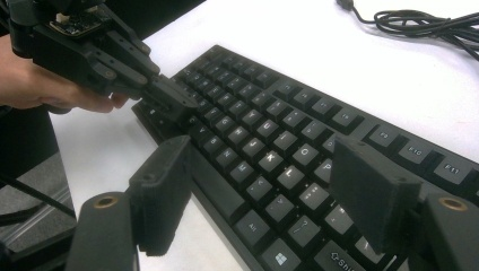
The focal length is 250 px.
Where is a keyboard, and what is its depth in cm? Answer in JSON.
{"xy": [263, 128], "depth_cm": 19.0}
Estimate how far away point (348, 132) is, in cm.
16.8
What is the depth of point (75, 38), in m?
0.173
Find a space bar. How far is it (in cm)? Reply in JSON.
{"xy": [228, 202], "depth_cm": 16.2}
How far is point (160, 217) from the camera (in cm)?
6.9
